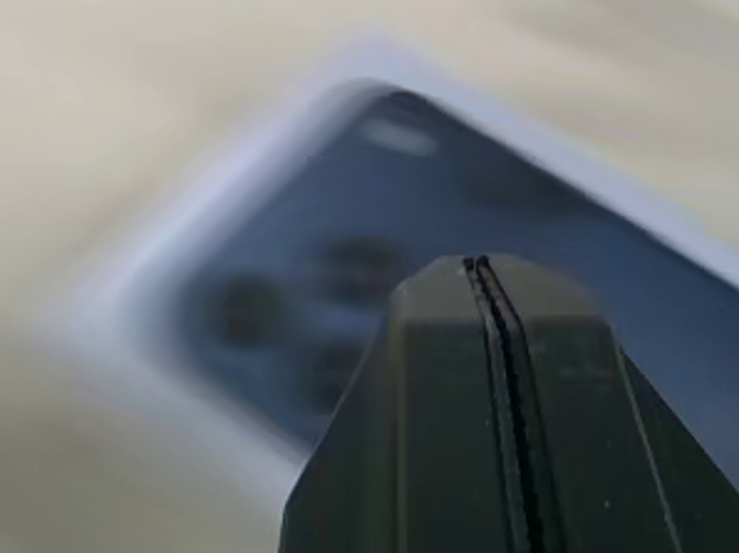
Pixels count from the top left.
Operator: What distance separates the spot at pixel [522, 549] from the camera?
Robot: 6.2 cm
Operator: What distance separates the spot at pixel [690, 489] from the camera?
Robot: 6.6 cm
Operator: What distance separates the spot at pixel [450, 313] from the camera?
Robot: 7.8 cm
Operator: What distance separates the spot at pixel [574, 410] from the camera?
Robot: 6.9 cm
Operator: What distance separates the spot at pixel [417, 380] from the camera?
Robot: 7.1 cm
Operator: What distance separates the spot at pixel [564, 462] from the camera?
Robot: 6.6 cm
